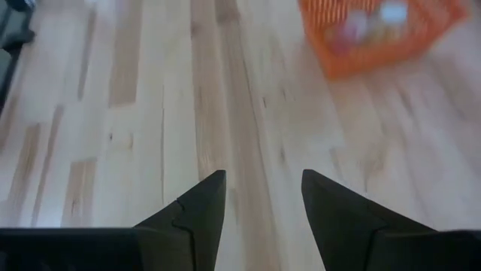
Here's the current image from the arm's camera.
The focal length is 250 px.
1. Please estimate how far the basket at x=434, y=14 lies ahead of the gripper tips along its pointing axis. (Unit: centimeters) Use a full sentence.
The gripper's remaining advance to be level with the basket at x=434, y=14 is 21.7 centimeters.
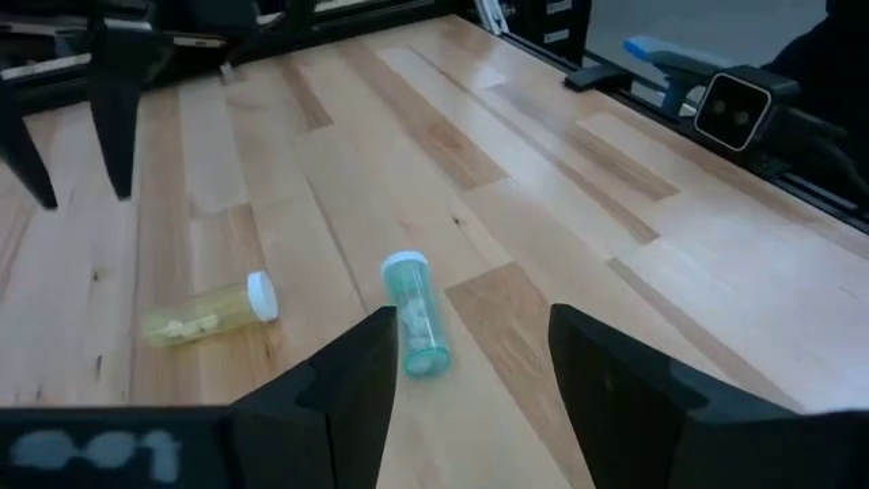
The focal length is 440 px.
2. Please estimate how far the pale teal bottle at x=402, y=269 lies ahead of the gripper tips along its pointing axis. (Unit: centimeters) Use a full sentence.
The gripper's remaining advance to be level with the pale teal bottle at x=402, y=269 is 11.6 centimeters.
